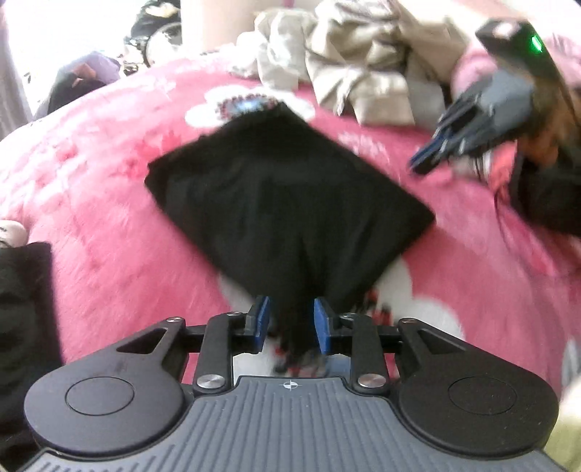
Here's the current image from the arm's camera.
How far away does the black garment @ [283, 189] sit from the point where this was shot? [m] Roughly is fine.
About 0.29 meters
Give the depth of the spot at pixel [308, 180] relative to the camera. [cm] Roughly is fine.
About 30 centimeters
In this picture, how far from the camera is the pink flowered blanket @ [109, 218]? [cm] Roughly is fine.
About 27 centimeters
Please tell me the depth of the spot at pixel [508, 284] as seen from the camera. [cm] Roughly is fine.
About 26 centimeters
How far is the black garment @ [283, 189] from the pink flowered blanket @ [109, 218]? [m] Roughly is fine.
About 0.21 meters
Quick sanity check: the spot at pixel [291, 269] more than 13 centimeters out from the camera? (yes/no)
Yes
